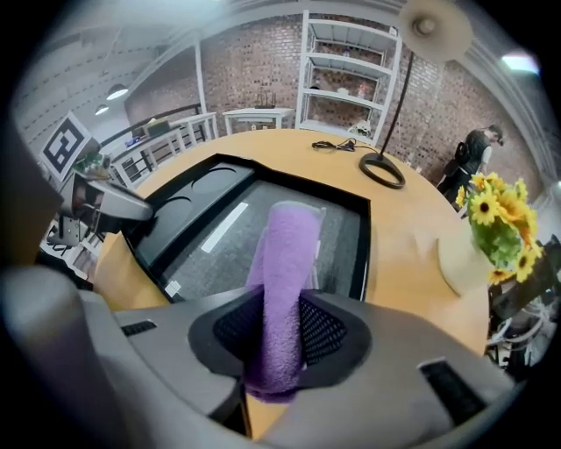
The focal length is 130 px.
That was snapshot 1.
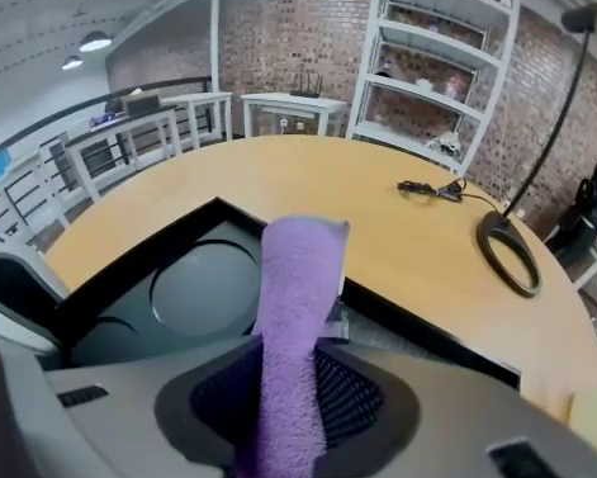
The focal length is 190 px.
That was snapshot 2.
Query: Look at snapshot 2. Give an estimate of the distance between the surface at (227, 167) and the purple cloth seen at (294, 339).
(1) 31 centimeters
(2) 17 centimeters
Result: (1) 31 centimeters
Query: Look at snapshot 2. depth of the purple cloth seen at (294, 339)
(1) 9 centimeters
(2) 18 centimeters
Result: (1) 9 centimeters
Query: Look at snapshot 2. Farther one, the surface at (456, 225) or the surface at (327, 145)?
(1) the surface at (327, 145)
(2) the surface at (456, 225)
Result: (1) the surface at (327, 145)
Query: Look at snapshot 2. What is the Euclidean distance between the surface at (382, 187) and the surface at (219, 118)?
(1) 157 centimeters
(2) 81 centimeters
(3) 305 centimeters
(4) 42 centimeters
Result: (3) 305 centimeters
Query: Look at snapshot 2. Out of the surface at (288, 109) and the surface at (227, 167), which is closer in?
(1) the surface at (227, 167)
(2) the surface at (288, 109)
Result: (1) the surface at (227, 167)
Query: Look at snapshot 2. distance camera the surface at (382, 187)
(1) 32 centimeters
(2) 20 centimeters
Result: (1) 32 centimeters
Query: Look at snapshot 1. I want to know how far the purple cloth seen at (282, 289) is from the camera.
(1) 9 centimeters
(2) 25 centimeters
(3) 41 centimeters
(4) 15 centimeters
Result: (1) 9 centimeters
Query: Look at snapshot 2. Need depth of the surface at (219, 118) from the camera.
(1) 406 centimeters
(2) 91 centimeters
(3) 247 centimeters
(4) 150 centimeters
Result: (3) 247 centimeters
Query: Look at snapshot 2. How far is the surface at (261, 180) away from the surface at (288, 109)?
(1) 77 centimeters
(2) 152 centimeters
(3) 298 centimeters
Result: (2) 152 centimeters
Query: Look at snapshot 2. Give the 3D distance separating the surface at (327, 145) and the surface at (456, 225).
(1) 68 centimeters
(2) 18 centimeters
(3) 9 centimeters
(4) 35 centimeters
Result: (4) 35 centimeters
